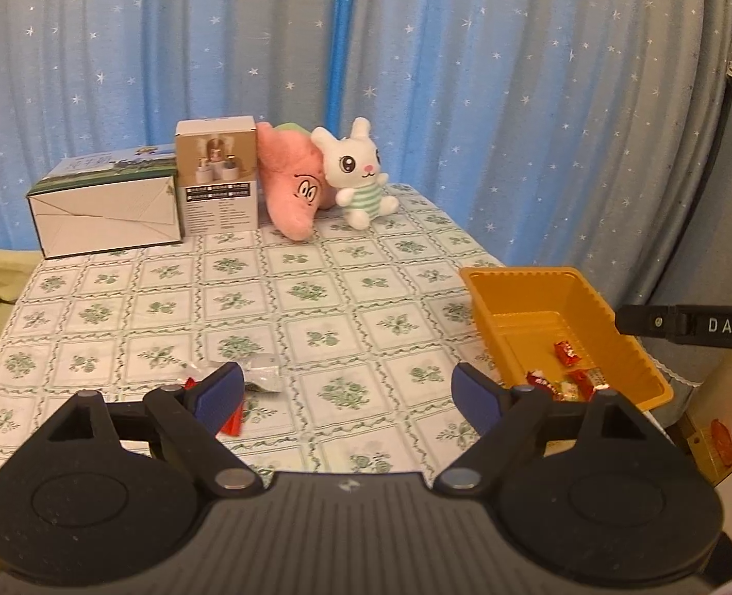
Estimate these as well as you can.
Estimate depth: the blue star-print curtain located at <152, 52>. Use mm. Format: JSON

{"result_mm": 669}

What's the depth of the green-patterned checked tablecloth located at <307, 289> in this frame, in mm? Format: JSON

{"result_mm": 529}

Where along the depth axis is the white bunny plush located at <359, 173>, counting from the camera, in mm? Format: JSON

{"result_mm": 631}

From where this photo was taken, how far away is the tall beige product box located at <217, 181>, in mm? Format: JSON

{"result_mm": 572}

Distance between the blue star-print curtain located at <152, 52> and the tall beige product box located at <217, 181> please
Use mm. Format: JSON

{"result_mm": 473}

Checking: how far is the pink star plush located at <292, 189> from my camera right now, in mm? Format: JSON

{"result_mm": 627}

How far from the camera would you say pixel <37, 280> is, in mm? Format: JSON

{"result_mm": 455}

